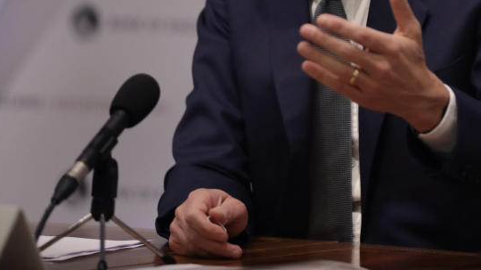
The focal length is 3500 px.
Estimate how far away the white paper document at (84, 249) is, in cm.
386.0
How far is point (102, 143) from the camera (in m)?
3.69
